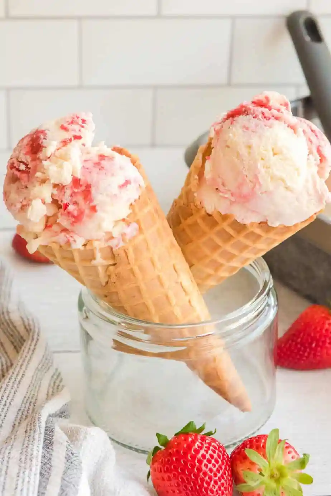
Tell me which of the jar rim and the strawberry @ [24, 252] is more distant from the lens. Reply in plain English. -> The farther one is the strawberry.
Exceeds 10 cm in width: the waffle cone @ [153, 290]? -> No.
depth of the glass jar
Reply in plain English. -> I'd estimate 46.8 cm.
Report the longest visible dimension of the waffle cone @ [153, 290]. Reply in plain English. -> Roughly 13.0 cm.
